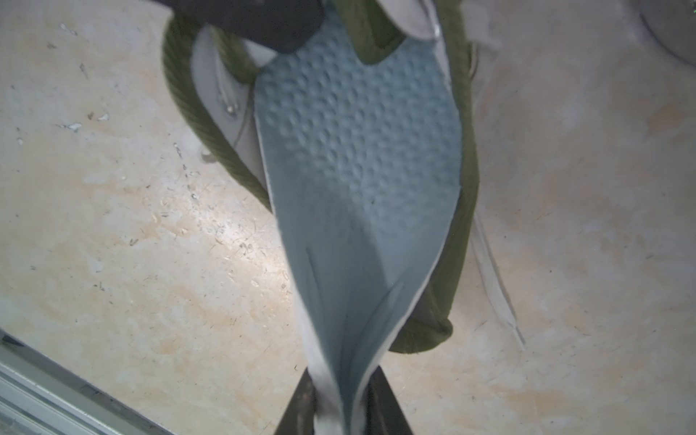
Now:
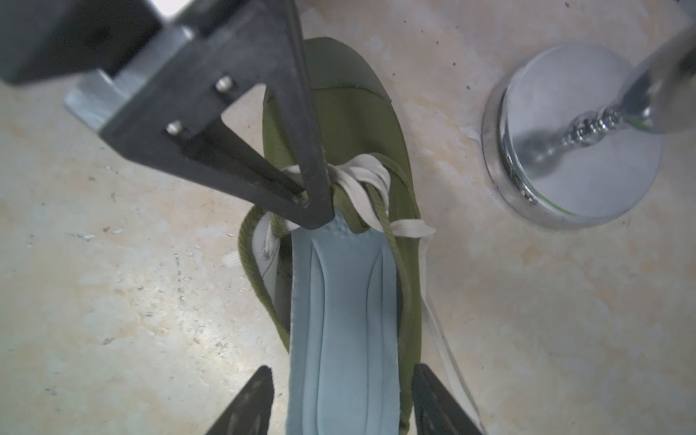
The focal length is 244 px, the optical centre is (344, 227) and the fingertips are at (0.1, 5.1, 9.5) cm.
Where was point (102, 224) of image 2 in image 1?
[84, 109]
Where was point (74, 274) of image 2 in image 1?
[77, 172]
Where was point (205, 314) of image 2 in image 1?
[222, 214]
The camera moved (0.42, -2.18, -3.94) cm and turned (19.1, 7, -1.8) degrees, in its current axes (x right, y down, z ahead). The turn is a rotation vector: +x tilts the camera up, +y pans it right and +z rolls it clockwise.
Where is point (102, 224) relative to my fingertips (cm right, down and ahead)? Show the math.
In image 1: (84, 109)
Lens distortion: small
Corrected for the turn = (84, 109) rotated by (-19.1, -7, 1.8) degrees = (49, 180)
Shift in x = 49 - 102 = -53 px
Pixels from centre = 49 - 344 = -295 px
Depth = (focal length · move right - pixels from centre · move ahead) / shift = (244 · 0.42 - (-295) · (-3.94)) / (-53) = (102.48 - 1162.3) / (-53) = -1059.82 / (-53) = 20.0 cm
Right of the camera = (x - centre x) · depth / focal length = (102 - 344) · 20.0 / 244 = -19.8 cm
Down from the camera = (y - centre y) · depth / focal length = (224 - 227) · 20.0 / 244 = -0.2 cm
Offset = (right, down, depth) - fingertips = (-19.8, -0.2, 20.0) - (0.1, 5.1, 9.5) = (-19.9, -5.3, 10.5) cm
Between the fingers? no
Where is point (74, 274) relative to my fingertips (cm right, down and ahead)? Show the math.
In image 1: (77, 172)
Lens distortion: small
Corrected for the turn = (77, 172) rotated by (-19.1, -7, 1.8) degrees = (11, 242)
Shift in x = 11 - 74 = -63 px
Pixels from centre = 11 - 344 = -333 px
Depth = (focal length · move right - pixels from centre · move ahead) / shift = (244 · 0.42 - (-333) · (-3.94)) / (-63) = (102.48 - 1312.02) / (-63) = -1209.54 / (-63) = 19.2 cm
Right of the camera ≈ -21.3 cm
Down from the camera ≈ 3.4 cm
Offset = (right, down, depth) - fingertips = (-21.3, 3.4, 19.2) - (0.1, 5.1, 9.5) = (-21.4, -1.7, 9.7) cm
Between the fingers? no
